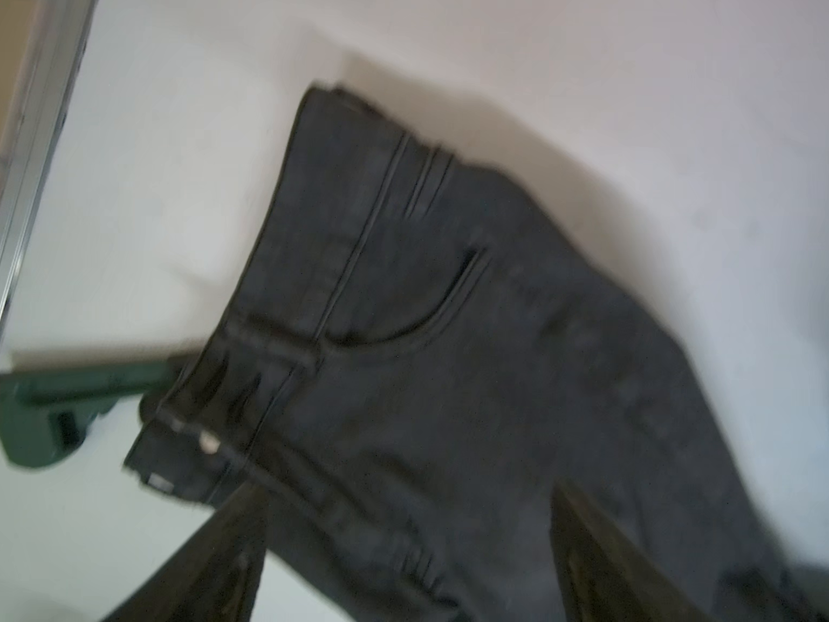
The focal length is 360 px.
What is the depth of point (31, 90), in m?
0.218
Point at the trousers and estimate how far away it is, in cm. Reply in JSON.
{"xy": [427, 369], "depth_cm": 21.4}
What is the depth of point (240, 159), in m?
0.215
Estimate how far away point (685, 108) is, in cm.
21.0
